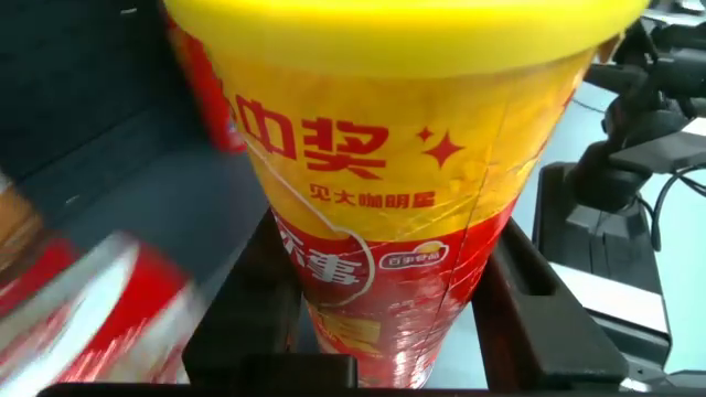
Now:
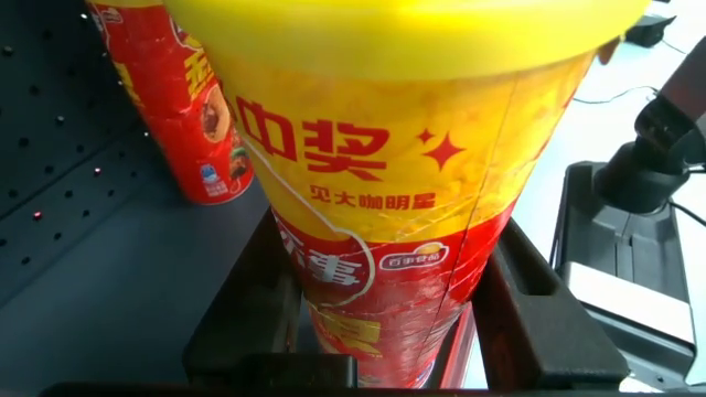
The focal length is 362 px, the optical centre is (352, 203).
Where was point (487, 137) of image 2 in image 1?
on the gripper
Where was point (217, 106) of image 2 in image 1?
hidden
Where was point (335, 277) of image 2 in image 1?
on the gripper
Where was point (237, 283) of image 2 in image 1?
on the gripper
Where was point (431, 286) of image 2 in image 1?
on the gripper
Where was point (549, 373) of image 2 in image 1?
on the gripper
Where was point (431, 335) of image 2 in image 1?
on the gripper
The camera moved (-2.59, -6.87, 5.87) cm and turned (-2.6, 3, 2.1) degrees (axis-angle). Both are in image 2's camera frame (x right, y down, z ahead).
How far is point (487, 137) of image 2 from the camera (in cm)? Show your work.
Match in image 1: it moves with the camera, so can't triangulate
Estimated depth ≈ 4.9 cm
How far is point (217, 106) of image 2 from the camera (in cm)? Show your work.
Match in image 1: hidden, so can't triangulate
Estimated depth ≈ 25.9 cm
